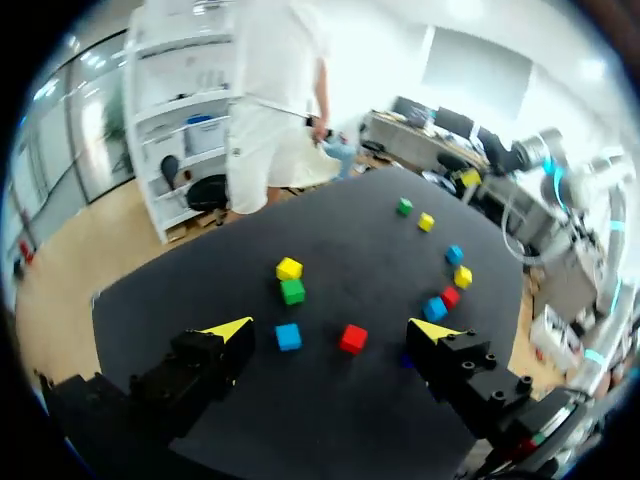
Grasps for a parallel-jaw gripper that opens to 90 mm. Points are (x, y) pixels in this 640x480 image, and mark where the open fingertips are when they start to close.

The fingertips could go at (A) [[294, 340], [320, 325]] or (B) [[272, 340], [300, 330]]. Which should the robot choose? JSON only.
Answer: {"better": "B", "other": "finger_hits_object"}

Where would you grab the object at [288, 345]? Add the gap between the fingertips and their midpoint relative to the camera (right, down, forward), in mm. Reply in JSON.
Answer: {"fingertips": [[271, 342], [305, 336]], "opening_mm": 52, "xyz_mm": [-61, 140, 283]}

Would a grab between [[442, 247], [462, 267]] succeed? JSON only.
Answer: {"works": true}

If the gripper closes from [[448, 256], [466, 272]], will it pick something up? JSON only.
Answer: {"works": false, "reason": "finger_hits_object"}

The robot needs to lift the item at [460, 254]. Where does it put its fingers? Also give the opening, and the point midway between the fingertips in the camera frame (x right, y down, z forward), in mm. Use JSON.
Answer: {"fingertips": [[442, 250], [461, 265]], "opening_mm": 64, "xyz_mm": [308, 32, 467]}

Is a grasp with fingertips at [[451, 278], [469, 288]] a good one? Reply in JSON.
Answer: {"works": true}

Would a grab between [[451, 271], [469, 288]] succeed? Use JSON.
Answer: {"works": true}

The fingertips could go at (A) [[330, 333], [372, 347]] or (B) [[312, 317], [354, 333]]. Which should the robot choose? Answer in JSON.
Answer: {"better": "A", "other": "finger_hits_object"}

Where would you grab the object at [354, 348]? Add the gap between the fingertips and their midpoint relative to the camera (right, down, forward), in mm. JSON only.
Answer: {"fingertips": [[335, 335], [367, 347]], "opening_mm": 53, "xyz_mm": [33, 147, 295]}

